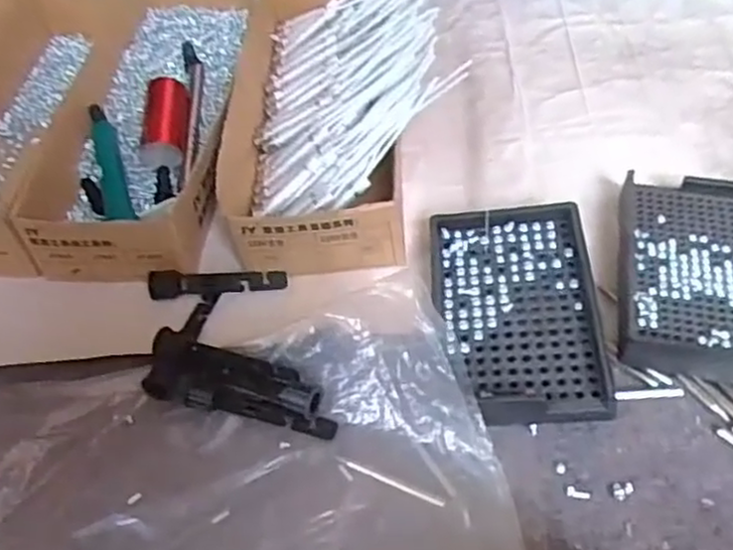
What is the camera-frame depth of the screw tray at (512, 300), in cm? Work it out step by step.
Edge pixels: (524, 206), (522, 424)
True size across the view ≈ 12.1 cm
Size in the image = √((524 - 522)² + (424 - 206)²) = 218 px
Focal length ≈ 710 px
Distance = focal length · true size / size in the image = 710 · 12.1 / 218 = 39.4 cm
